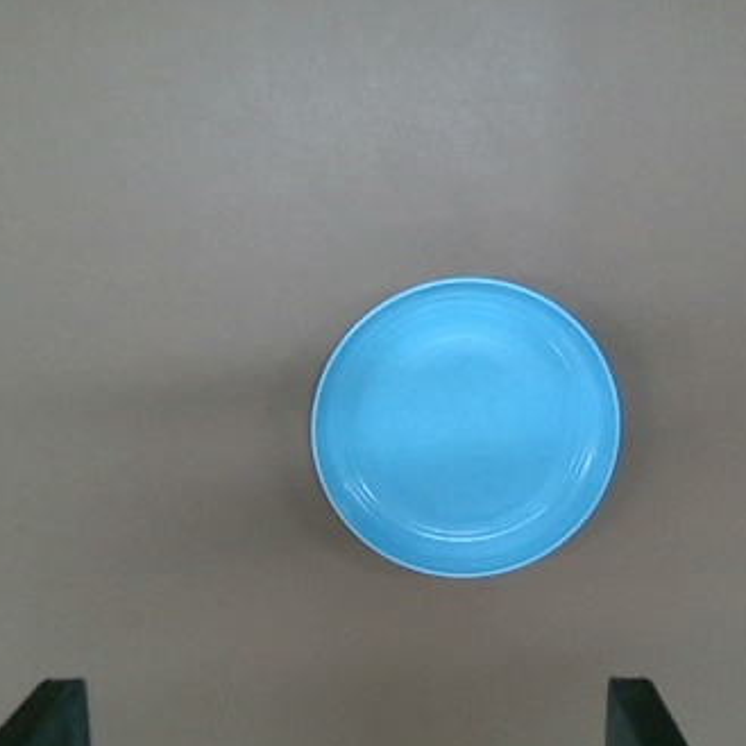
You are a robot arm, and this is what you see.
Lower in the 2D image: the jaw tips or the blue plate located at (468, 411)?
the jaw tips
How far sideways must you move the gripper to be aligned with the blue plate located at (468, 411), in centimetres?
right by 5 centimetres
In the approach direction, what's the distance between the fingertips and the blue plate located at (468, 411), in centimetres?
approx. 41 centimetres
